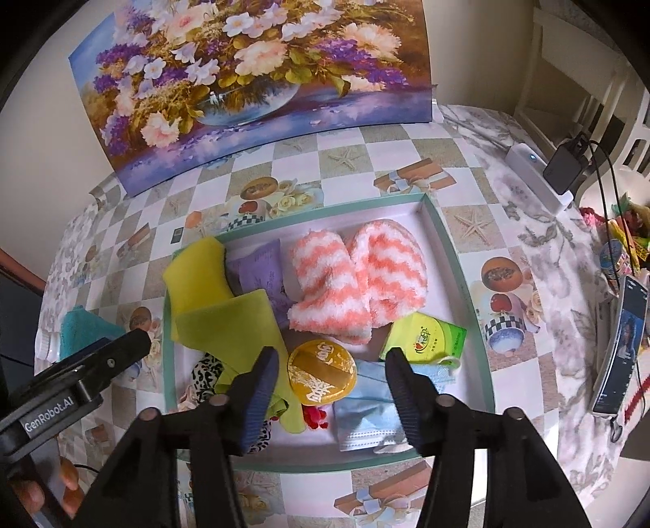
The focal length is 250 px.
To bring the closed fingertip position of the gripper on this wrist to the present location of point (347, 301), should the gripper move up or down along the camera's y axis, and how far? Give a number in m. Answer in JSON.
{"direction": "up", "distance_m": 0.027}

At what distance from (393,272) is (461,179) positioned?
0.191 metres

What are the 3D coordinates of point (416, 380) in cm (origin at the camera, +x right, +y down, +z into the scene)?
(3.7, 4.1, 9.7)

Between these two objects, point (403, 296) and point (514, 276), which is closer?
point (403, 296)

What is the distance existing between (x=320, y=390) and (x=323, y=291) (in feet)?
0.234

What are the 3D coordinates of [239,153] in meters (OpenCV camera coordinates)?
(-0.147, -0.216, 0.347)

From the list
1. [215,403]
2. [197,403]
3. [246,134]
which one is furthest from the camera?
[246,134]

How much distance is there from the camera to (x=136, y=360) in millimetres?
118

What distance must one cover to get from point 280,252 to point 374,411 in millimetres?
169

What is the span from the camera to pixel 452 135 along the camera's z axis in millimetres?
293

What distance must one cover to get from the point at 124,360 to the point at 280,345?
111 mm

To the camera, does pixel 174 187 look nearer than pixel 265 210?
No

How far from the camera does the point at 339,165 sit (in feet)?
0.967

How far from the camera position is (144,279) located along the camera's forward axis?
0.287 m

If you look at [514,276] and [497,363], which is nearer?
[497,363]

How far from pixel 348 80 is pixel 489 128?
25.3 cm

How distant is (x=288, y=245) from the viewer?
0.259 m

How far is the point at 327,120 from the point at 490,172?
248mm

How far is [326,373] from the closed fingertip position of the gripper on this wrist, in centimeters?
4.9

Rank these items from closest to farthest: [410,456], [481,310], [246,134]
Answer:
[410,456] < [481,310] < [246,134]

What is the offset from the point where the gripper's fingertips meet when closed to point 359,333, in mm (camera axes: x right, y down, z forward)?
(18, -7, 24)

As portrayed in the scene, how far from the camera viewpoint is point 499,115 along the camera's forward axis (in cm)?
31.4

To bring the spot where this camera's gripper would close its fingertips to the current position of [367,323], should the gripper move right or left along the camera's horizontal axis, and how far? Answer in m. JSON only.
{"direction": "right", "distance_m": 0.023}

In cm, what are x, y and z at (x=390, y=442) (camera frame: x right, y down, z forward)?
(4.7, 12.1, 16.0)

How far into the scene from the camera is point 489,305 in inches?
8.15

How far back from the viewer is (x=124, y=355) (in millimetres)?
106

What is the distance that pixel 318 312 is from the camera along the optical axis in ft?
0.501
